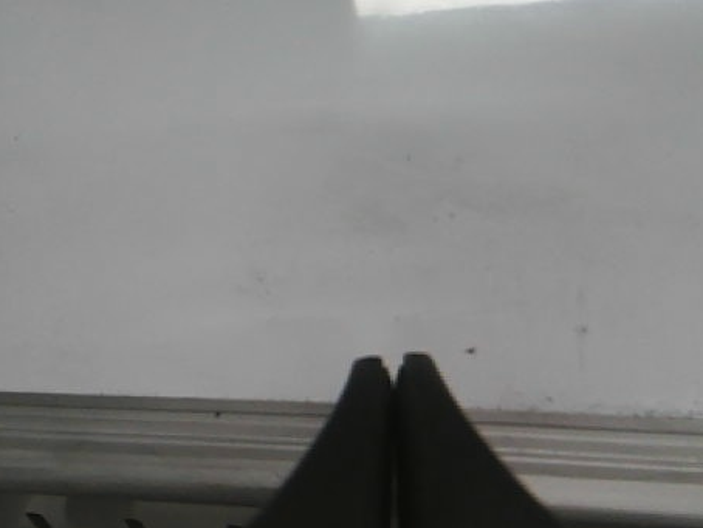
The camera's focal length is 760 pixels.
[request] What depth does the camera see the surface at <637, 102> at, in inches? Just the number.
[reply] 6.6
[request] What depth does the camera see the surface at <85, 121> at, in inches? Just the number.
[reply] 7.5
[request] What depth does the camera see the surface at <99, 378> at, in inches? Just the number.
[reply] 7.2
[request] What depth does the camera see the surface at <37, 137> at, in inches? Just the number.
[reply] 7.5
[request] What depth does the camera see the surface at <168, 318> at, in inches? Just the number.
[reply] 7.2
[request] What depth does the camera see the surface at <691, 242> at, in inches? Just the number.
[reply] 6.4
